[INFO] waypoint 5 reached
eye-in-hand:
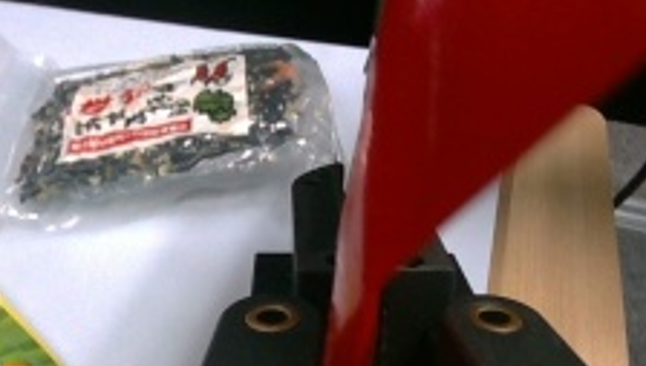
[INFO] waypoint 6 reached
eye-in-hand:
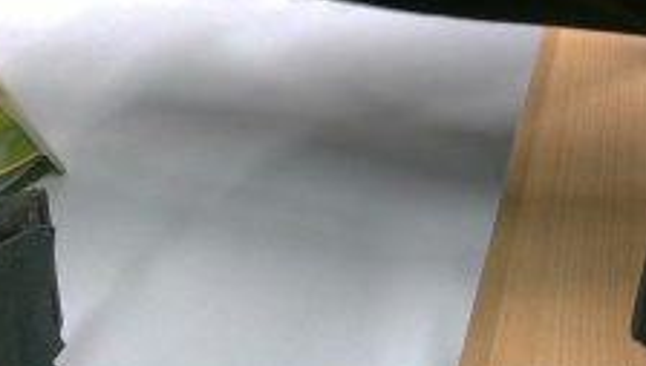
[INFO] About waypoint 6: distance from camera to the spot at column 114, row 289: 175 millimetres.
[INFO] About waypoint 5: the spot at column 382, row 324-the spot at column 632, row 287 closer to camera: The spot at column 382, row 324.
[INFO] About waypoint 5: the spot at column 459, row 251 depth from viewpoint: 350 millimetres.
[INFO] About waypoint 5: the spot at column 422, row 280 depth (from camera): 76 millimetres.
